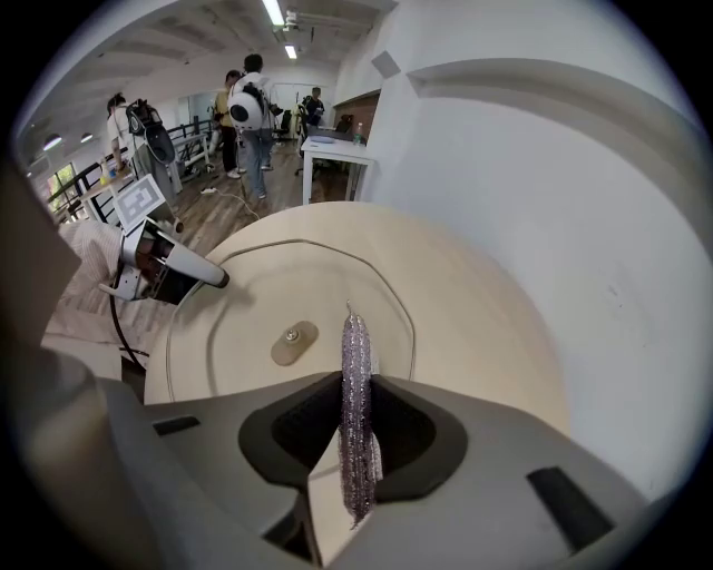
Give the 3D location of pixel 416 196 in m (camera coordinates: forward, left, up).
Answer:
(1.042, -0.400, 0.607)

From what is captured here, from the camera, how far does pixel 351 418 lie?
0.282 ft

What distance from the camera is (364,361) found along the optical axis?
0.103 metres

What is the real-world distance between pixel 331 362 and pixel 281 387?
161 mm

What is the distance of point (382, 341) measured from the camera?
0.261 meters

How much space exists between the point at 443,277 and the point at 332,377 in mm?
381

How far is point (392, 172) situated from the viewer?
1273mm

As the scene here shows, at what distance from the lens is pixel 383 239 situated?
1.424ft

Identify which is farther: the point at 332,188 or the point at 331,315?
the point at 332,188

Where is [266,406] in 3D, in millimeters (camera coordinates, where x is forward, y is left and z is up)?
(55, 37, -50)

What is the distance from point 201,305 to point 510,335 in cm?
65.8

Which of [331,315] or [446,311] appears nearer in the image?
[331,315]

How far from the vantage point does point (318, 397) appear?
7.3cm

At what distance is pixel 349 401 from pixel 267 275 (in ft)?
0.887

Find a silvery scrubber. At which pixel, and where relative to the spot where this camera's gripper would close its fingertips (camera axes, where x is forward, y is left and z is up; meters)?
(354,424), offset (-0.022, -0.005, -0.032)

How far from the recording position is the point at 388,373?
23.1 centimetres

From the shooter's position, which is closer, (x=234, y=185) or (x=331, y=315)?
(x=331, y=315)

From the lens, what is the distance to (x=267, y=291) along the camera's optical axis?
0.270m
